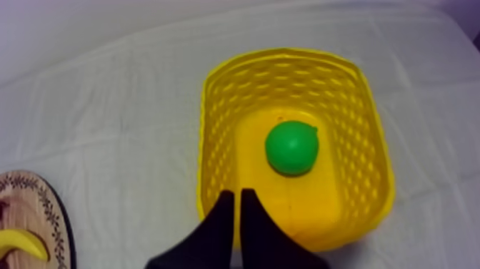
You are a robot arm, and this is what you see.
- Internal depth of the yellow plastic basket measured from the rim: 10 cm
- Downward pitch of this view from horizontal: 61°
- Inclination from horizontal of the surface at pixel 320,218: 5°
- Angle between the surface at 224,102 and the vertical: 12°
